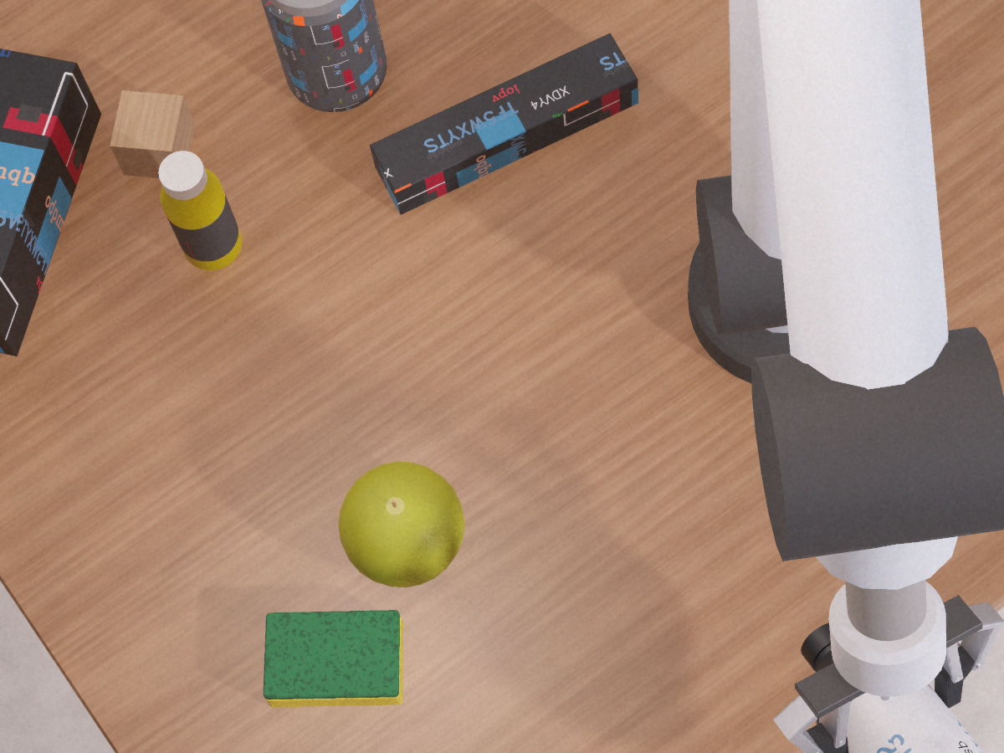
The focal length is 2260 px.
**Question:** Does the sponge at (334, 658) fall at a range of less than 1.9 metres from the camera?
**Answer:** yes

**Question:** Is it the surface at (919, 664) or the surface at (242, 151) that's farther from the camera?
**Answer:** surface at (242, 151)

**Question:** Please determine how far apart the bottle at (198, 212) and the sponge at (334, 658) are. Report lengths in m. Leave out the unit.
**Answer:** 0.31

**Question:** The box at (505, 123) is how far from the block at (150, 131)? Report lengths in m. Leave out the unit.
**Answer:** 0.25

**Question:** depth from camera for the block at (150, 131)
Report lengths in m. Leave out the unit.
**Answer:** 1.58

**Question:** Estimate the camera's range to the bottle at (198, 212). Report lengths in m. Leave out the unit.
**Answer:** 1.51

